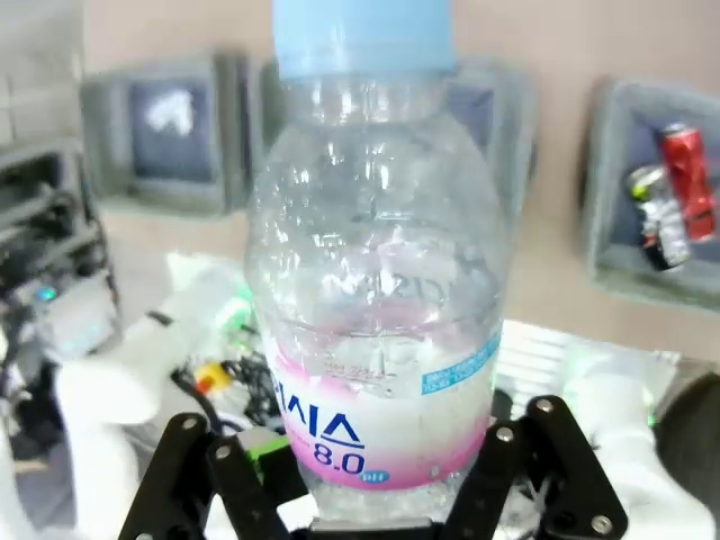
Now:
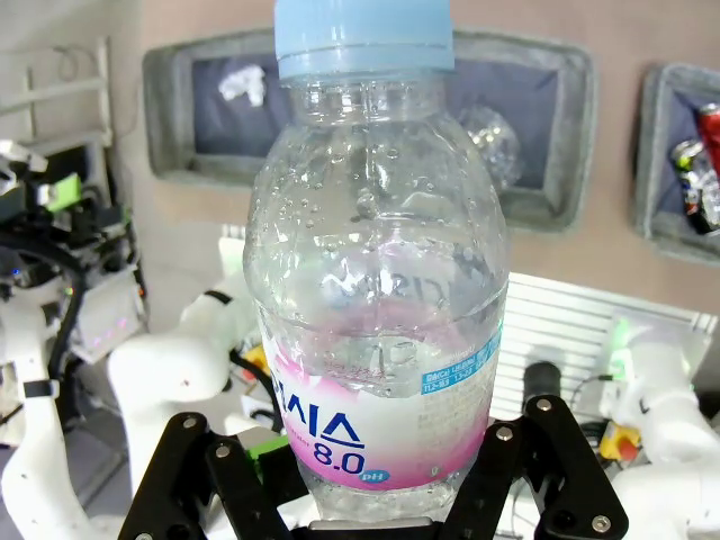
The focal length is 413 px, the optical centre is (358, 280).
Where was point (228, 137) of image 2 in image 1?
[164, 162]
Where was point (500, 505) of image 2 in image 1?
on the gripper
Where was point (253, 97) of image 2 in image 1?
[184, 122]
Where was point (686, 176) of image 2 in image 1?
[642, 206]
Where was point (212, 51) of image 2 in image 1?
[147, 74]
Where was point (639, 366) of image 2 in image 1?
[594, 398]
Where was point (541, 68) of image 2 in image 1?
[476, 86]
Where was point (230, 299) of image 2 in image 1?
[170, 321]
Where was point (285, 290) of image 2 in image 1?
moved
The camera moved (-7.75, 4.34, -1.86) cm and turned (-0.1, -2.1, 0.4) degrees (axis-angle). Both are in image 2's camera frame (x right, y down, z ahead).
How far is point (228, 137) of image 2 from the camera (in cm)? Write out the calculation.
In image 1: (164, 162)
Lens distortion: too large to triangulate
Depth by eye ≈ 61.0 cm
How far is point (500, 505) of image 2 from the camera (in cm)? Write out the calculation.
In image 1: it moves with the camera, so can't triangulate
Depth by eye ≈ 7.8 cm
